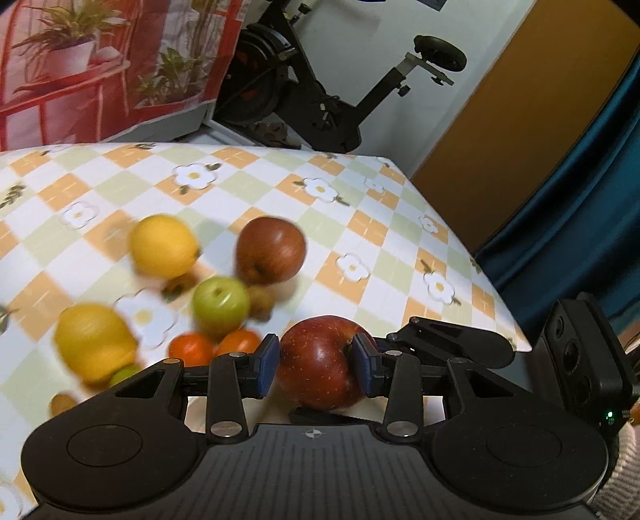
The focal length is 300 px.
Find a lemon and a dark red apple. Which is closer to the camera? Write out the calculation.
Lemon: pixel (163, 248), depth: about 22.1 cm
Dark red apple: pixel (272, 246), depth: about 25.3 cm
Comparison: 22.1 < 25.3
Answer: lemon
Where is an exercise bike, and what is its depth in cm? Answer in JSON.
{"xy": [259, 87], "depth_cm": 112.0}
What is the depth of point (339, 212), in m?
0.42
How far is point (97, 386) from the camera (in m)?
0.17
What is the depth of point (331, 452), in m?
0.05
